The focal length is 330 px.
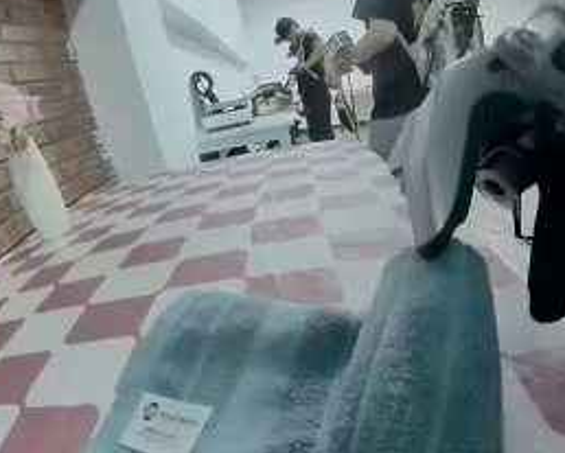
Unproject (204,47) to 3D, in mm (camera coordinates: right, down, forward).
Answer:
(-701, -1673, 3016)

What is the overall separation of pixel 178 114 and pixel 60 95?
0.518 meters

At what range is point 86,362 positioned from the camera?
0.772 feet

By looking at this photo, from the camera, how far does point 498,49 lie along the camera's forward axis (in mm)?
151

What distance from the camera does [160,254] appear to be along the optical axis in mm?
405

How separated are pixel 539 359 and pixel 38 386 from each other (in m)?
0.374

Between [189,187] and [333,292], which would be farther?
[189,187]

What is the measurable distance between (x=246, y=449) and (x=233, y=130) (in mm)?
1777

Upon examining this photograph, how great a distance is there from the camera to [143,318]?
0.279 meters

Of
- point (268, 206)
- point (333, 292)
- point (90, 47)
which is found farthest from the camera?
point (90, 47)

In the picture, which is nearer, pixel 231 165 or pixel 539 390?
pixel 539 390

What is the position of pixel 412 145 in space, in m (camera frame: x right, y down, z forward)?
(0.062, -0.041, 0.157)

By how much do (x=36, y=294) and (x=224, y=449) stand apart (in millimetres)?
395

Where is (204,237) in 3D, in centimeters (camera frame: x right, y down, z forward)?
(-10.0, 1.2, 42.9)

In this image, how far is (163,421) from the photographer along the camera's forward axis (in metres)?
0.145

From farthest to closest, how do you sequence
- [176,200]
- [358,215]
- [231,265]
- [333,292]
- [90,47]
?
[90,47] → [176,200] → [358,215] → [231,265] → [333,292]

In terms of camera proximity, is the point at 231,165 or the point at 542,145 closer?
the point at 542,145

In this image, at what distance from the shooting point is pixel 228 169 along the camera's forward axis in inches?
31.30

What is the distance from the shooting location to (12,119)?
0.457m

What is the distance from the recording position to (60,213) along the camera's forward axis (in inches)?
23.83

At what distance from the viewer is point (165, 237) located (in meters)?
0.458

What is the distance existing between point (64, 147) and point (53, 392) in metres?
0.921

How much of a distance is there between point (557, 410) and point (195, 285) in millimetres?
306
